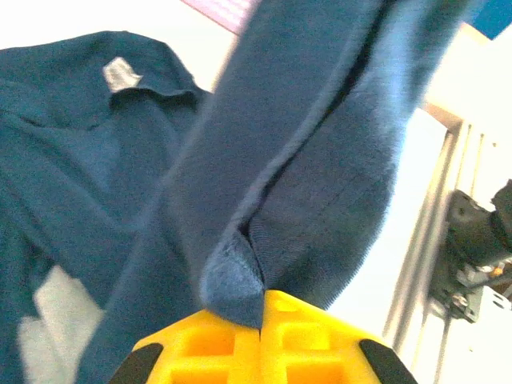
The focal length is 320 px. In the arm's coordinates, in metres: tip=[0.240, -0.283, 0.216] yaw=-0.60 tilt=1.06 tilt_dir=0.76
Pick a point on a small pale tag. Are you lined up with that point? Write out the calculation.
Small pale tag: pixel (120, 74)
Where the gripper would land if lowered vertically: (184, 357)
Offset right in the picture: about -0.106 m
Offset up in the picture: about 0.292 m
Picture right, in the arm's axes = (cos(yaw), sin(yaw)) = (cos(-0.60), sin(-0.60)) = (0.825, -0.565)
Picture up, in the arm's axes = (-sin(yaw), cos(yaw)) = (0.565, 0.825)
Move = offset right * picture right + offset up * picture up = -0.106 * (0.825, -0.565) + 0.292 * (0.565, 0.825) = (0.078, 0.301) m
Goal = tip + move = (0.240, -0.283) + (0.078, 0.301) = (0.318, 0.018) m
Distance to move = sqrt(0.078^2 + 0.301^2) = 0.311 m
Lined up (within 0.02 m)? 0.311 >= 0.02, so no
